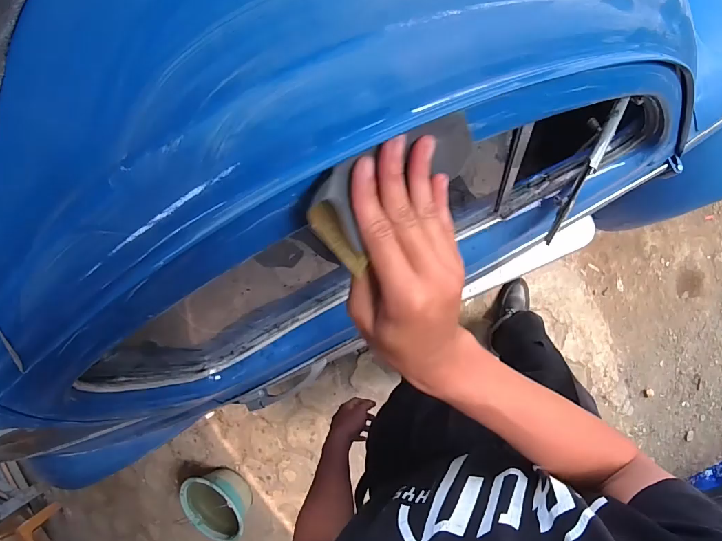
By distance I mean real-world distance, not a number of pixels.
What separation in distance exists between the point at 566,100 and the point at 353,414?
58.1cm

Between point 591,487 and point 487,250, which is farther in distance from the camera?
point 487,250

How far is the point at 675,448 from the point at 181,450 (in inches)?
84.13

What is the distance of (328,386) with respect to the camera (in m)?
1.51

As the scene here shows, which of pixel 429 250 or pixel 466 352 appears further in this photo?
pixel 466 352

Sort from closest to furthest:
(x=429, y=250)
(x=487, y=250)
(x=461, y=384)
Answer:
1. (x=429, y=250)
2. (x=461, y=384)
3. (x=487, y=250)

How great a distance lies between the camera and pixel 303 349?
64.9cm

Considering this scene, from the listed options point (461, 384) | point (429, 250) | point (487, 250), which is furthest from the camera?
point (487, 250)

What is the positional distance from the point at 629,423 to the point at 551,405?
4.635 ft

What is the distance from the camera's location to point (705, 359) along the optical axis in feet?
4.18

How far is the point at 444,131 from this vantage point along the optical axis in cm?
23.6

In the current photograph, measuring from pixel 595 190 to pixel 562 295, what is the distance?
36.14 inches

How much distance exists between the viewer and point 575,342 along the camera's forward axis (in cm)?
133.2

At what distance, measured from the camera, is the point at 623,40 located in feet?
0.75

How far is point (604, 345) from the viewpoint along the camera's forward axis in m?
1.34

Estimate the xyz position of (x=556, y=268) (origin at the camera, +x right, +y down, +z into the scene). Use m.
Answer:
(0.690, -0.011, 1.391)

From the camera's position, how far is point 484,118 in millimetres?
240

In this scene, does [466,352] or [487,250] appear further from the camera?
[487,250]

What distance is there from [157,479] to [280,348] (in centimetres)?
159.5

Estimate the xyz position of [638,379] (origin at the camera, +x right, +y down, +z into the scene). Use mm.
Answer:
(1049, 426, 1332)

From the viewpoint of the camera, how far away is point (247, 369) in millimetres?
625

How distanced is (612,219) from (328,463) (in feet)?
3.85

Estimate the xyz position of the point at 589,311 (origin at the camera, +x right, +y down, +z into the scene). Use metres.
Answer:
(0.809, 0.147, 1.351)
